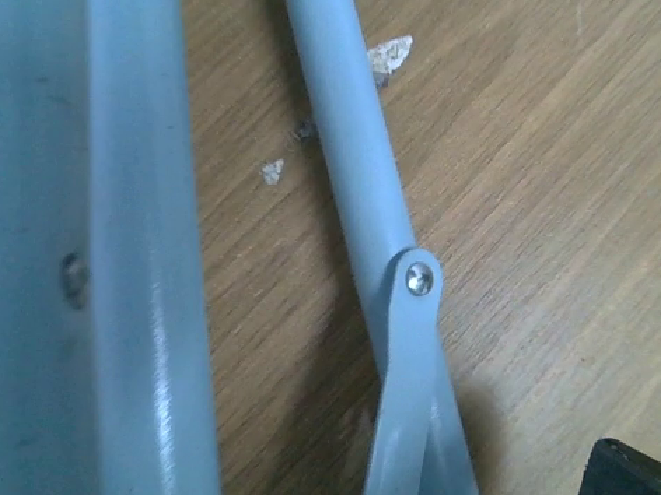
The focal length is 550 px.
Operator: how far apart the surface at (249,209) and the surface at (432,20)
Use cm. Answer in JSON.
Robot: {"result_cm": 5.9}
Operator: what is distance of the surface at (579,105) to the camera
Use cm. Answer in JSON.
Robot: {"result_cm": 12.7}
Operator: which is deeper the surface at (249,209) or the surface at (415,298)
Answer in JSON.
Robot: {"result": "surface at (249,209)"}
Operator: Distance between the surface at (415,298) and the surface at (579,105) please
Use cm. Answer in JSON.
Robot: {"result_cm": 6.6}
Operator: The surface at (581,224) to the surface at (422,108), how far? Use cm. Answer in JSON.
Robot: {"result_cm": 4.4}
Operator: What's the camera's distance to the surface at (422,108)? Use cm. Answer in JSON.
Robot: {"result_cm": 12.3}
